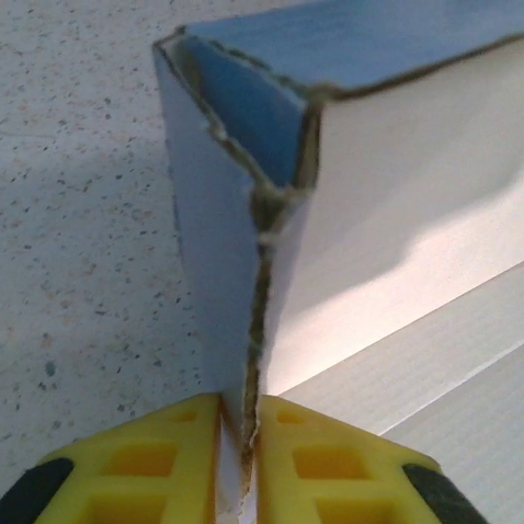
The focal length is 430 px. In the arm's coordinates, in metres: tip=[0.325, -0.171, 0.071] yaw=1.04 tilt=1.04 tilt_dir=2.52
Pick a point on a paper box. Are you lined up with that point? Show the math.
Paper box: at (432, 240)
Going straight down, the gripper lands at: (237, 419)
Error right in the image ≈ 0.062 m
Error up in the image ≈ 0.056 m
Image right, in the arm's axes = (cos(yaw), sin(yaw)) = (cos(1.04), sin(1.04)) = (0.506, 0.862)
Image up, in the arm's axes = (-sin(yaw), cos(yaw)) = (-0.862, 0.506)
Move = error right × image right + error up × image up = 0.062 × (0.506, 0.862) + 0.056 × (-0.862, 0.506) = (-0.017, 0.082) m
Target = tip + move = (0.325, -0.171) + (-0.017, 0.082) = (0.308, -0.089) m
Length of the move = √((-0.017)² + 0.082²) = 0.084 m
Lined up (within 0.02 m)? 0.084 ≥ 0.02, so no
